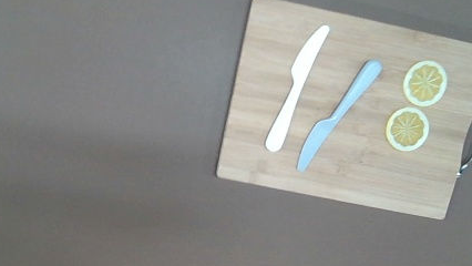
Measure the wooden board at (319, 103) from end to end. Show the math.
Real size ≈ 32.4 cm
Opposite edges: (234, 85), (465, 136)
Size in pixels = sqrt((465 - 234)^2 + (136 - 85)^2) = 237 px
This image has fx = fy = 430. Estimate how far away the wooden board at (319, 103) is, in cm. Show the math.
Depth = focal length * real size / size in pixels = 430 * 32.4 / 237 = 58.8 cm
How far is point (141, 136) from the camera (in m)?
0.581
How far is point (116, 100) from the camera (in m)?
0.571
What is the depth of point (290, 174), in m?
0.585
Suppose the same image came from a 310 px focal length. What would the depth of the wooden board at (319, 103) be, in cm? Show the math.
Depth = focal length * real size / size in pixels = 310 * 32.4 / 237 = 42.4 cm
